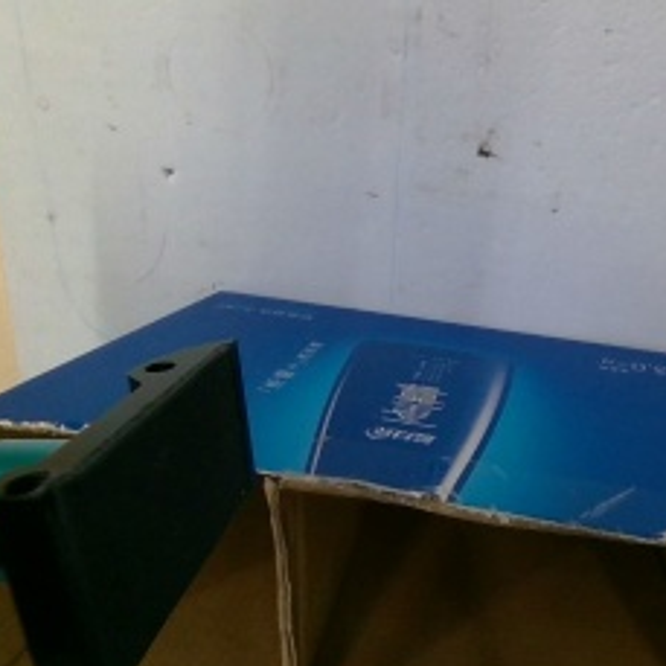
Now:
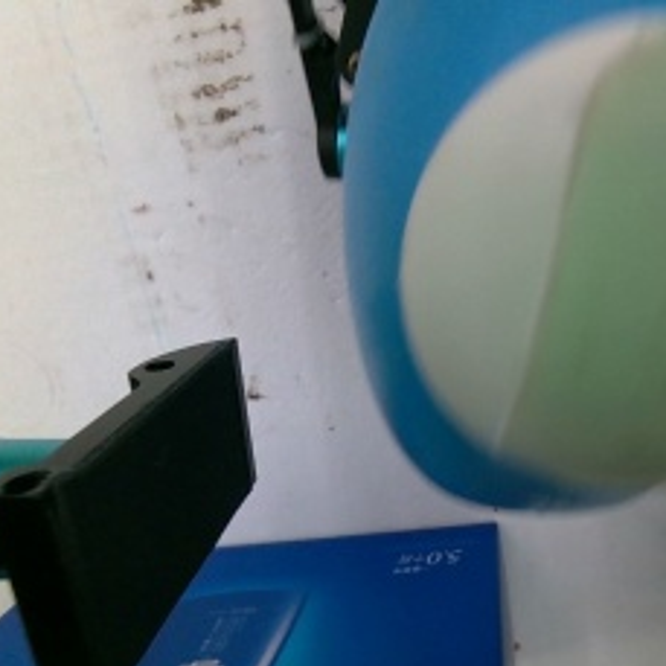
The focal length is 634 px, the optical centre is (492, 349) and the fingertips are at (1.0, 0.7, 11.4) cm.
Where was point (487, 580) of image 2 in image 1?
out of view
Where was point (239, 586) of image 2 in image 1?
[435, 343]
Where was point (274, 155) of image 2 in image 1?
out of view
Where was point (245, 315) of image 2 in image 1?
[506, 57]
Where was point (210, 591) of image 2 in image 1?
[404, 341]
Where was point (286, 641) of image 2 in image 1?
[507, 391]
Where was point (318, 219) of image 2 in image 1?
out of view
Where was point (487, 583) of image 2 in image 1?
out of view
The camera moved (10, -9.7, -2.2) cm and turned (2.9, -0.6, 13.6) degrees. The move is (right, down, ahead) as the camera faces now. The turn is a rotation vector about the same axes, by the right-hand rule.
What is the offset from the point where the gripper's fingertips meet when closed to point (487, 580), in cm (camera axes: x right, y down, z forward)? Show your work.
Match in image 1: out of view, so can't triangulate
Depth ≈ 29.1 cm
Right of the camera = (x - centre x) × depth / focal length = (487 - 492) × 29.1 / 634 = -0.2 cm
Down from the camera = (y - centre y) × depth / focal length = (580 - 349) × 29.1 / 634 = 10.6 cm
Offset = (right, down, depth) - fingertips = (-0.2, 10.6, 29.1) - (1.0, 0.7, 11.4) = (-1.2, 9.9, 17.7) cm
Would the fingertips close on that exact spot? no
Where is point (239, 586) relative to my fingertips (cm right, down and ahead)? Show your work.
Match in image 1: (435, 343)
Lens distortion: small
Corrected for the turn = (435, 343) rotated by (-2.9, 0.6, -13.6) degrees = (446, 388)
Shift in x = 446 - 239 = 207 px
Pixels from centre = 446 - 492 = -46 px
Depth = (focal length × move right - pixels from centre × move ahead) / shift = (634 × 10 - (-46) × (-2.2)) / 207 = (6340 - 101.2) / 207 = 6238.8 / 207 = 30.1 cm
Right of the camera = (x - centre x) × depth / focal length = (239 - 492) × 30.1 / 634 = -12.0 cm
Down from the camera = (y - centre y) × depth / focal length = (586 - 349) × 30.1 / 634 = 11.3 cm
Offset = (right, down, depth) - fingertips = (-12.0, 11.3, 30.1) - (1.0, 0.7, 11.4) = (-13.0, 10.6, 18.7) cm
Would the fingertips close on that exact spot? no
